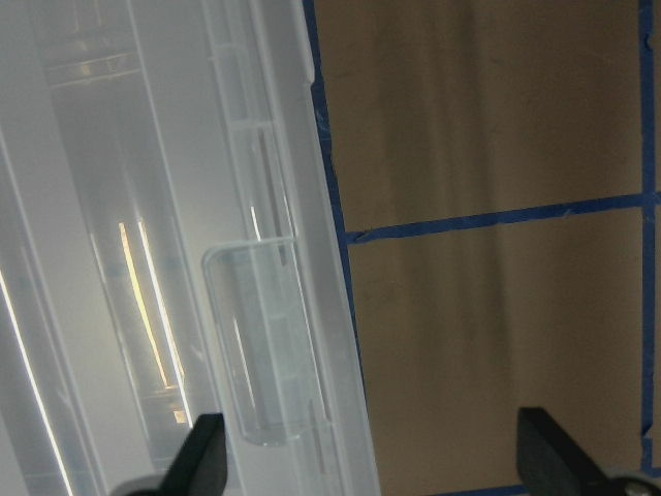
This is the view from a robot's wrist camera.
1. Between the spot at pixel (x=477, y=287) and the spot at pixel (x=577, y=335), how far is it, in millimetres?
92 millimetres
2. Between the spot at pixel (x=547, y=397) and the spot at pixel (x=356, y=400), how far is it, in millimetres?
252 millimetres
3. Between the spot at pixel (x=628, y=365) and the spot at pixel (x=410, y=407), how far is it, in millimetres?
181 millimetres
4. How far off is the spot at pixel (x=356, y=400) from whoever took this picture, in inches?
8.6 inches
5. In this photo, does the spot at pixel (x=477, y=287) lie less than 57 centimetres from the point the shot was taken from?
Yes
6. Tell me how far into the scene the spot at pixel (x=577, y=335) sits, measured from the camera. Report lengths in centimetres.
38.7 centimetres
